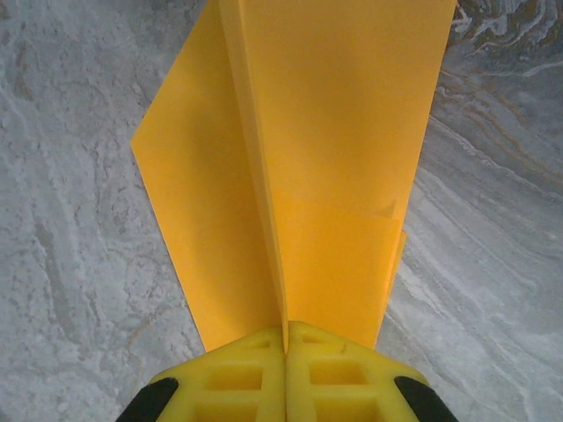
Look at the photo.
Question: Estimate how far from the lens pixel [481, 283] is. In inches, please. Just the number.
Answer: 3.7

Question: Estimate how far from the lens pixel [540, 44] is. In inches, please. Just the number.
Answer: 4.5

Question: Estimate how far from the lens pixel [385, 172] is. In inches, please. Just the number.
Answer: 4.1

